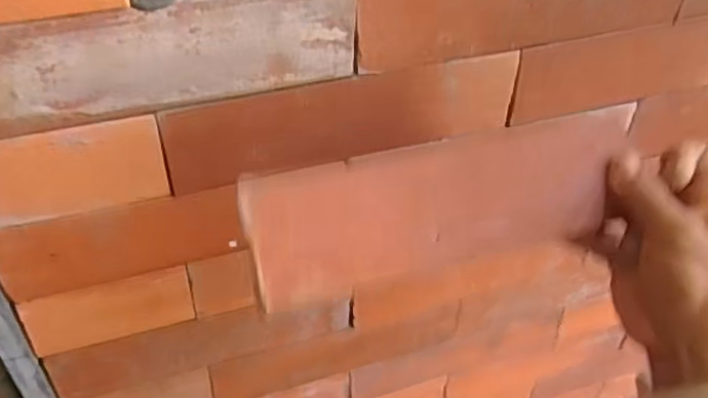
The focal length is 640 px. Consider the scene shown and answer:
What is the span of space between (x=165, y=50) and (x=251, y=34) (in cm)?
4.7

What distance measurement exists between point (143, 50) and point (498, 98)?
23.6 cm

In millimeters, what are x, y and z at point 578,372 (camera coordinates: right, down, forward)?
(263, 204, 753)

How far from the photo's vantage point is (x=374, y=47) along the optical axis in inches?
15.12

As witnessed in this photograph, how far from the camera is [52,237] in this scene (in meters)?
0.39

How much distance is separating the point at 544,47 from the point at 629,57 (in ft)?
0.26

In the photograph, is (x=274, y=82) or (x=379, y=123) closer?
(x=274, y=82)

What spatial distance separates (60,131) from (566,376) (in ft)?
2.06

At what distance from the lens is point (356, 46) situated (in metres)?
0.38

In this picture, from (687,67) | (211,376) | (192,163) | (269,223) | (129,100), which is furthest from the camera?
(211,376)

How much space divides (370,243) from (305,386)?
1.012 feet

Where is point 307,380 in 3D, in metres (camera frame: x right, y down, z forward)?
(-0.042, 0.163, 0.578)

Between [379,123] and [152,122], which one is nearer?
[152,122]

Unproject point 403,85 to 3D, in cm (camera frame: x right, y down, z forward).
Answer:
(3.2, -7.3, 41.1)

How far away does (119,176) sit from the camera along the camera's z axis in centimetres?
38.4

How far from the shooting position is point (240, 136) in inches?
15.45

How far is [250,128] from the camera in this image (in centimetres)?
39.1

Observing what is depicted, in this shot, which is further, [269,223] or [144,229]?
[144,229]

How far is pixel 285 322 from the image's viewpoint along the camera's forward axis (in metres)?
0.52

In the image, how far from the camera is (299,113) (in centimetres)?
39.5

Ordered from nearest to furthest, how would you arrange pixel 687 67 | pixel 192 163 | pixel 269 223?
pixel 269 223
pixel 192 163
pixel 687 67

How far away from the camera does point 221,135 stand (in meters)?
0.39

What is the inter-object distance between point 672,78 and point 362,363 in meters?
0.36
